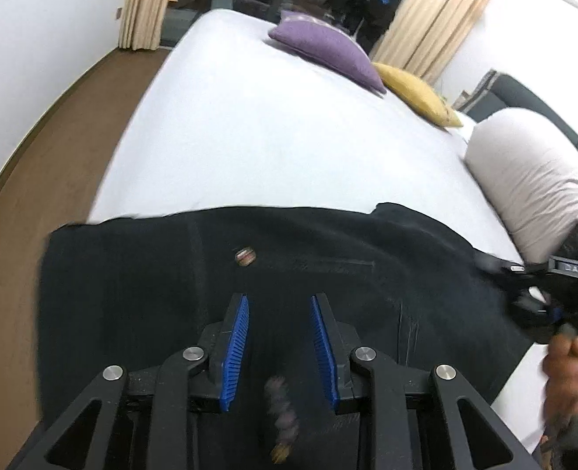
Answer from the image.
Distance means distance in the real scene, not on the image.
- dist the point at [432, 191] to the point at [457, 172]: 0.326 meters
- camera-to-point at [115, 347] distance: 0.114 meters
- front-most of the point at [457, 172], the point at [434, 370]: the point at [434, 370]
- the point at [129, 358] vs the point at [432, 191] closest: the point at [129, 358]
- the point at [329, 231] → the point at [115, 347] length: 0.184 meters
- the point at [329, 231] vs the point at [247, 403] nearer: the point at [247, 403]
